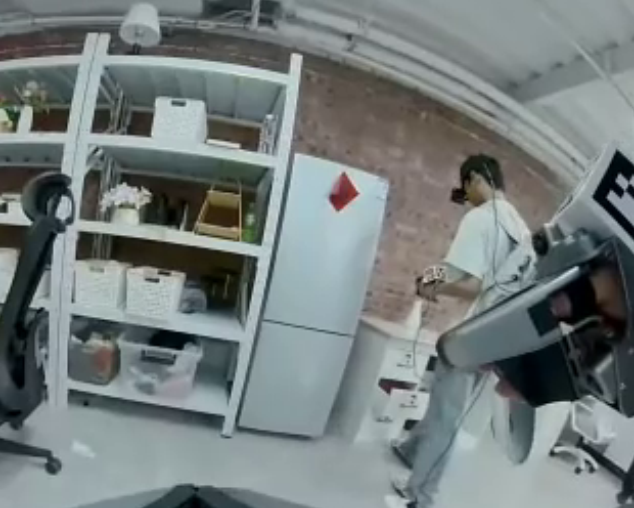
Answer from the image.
1. Camera distance of the fridge seen at x=315, y=295 (cm)?
163 centimeters.
2. Depth order question: does the spot at pixel x=211, y=89 come after the spot at pixel x=185, y=468 going away from the camera? (yes/no)
Yes.
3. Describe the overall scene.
This is an indoor room with a brick wall, a pale floor and exposed pipes near the ceiling. White shelves hold baskets, bins and plants on the left. A person wearing a headset stands on the right, with machinery close to the camera.
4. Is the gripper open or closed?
It isn't clear from this view whether the gripper is open or closed.
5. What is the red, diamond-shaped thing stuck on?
A fridge door
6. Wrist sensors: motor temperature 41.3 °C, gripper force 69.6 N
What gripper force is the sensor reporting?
69.6 N
